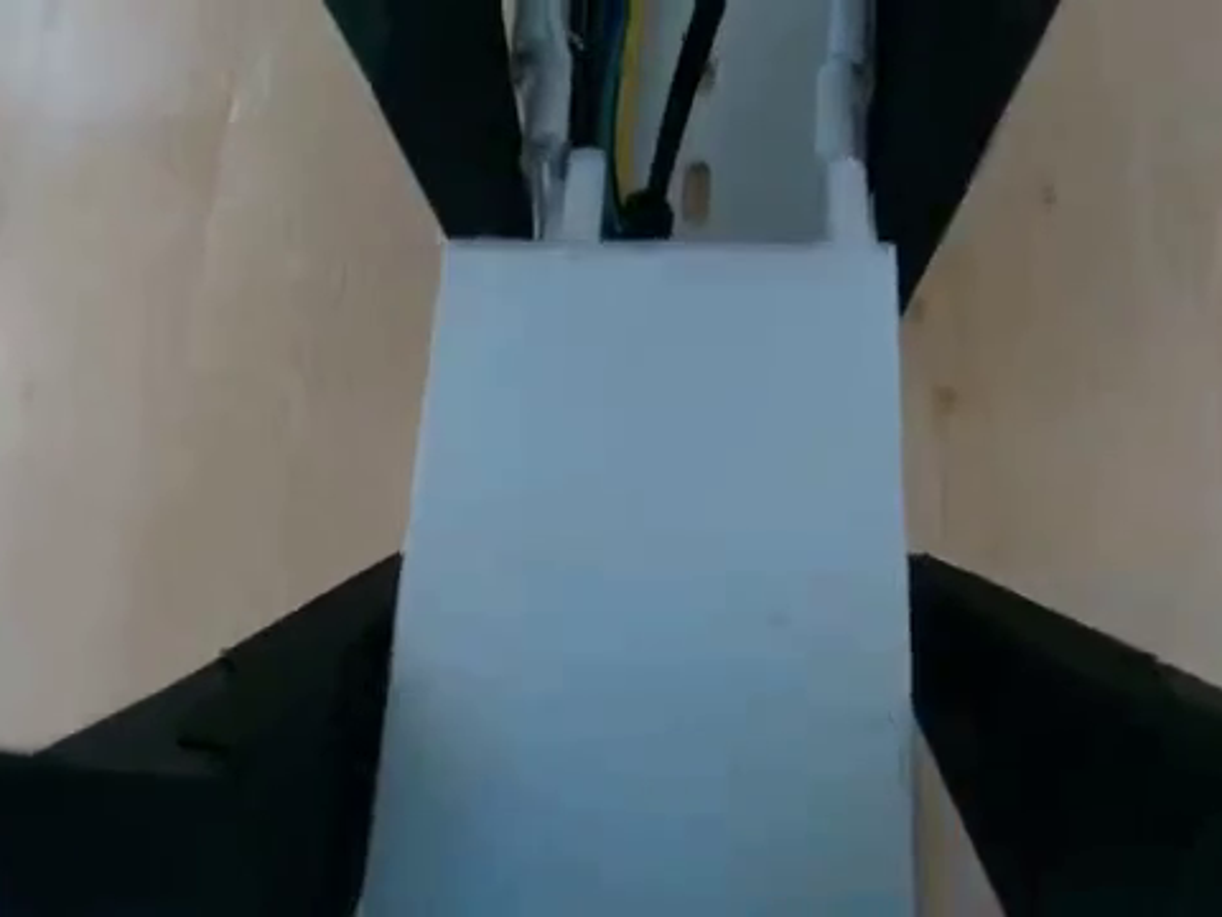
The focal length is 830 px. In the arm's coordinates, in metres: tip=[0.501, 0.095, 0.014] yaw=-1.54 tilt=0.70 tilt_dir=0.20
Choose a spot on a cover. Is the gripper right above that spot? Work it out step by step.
Cover: pixel (655, 561)
Where the gripper would land: (678, 603)
Gap right in the image ≈ -0.001 m
Gap up in the image ≈ 0.000 m
Image right, in the arm's axes = (cos(yaw), sin(yaw)) = (cos(-1.54), sin(-1.54)) = (0.031, -1.000)
Image up, in the arm's axes = (-sin(yaw), cos(yaw)) = (1.000, 0.031)
Move = gap right * image right + gap up * image up = -0.001 * (0.031, -1.000) + 0.000 * (1.000, 0.031) = (0.000, 0.001) m
Target = tip + move = (0.501, 0.095) + (0.000, 0.001) = (0.501, 0.096) m
Distance to move = sqrt(0.000^2 + 0.001^2) = 0.001 m
Lined up (within 0.02 m)? 0.001 < 0.02, so yes
